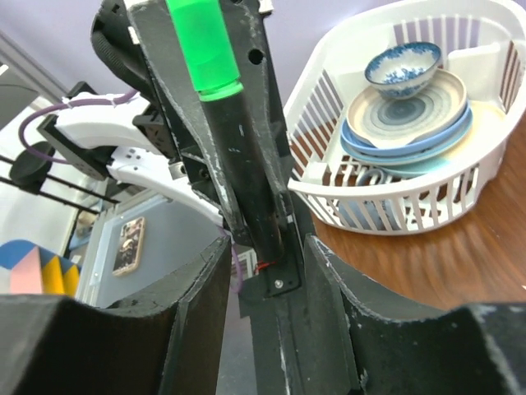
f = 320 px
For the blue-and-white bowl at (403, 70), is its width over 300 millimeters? no
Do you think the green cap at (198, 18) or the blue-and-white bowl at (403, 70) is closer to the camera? The closer one is the green cap.
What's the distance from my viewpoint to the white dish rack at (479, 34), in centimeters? 50.1 centimeters from the camera.
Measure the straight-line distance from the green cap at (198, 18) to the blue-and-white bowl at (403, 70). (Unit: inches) They're about 22.5 inches apart.
